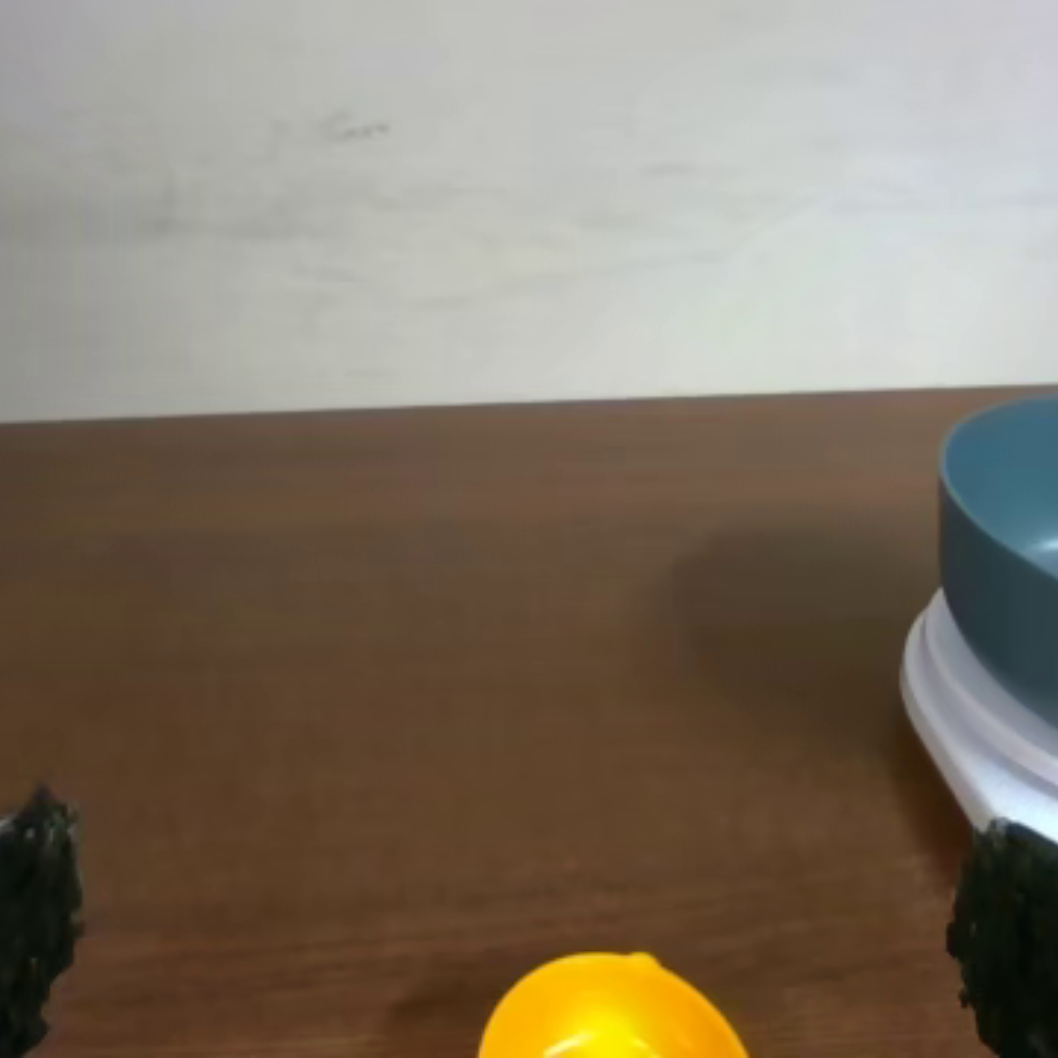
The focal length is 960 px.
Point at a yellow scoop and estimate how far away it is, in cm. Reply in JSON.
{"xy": [601, 1003], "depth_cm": 23.1}
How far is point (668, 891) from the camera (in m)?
0.29
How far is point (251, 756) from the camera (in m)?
0.35
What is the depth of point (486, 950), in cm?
27.8
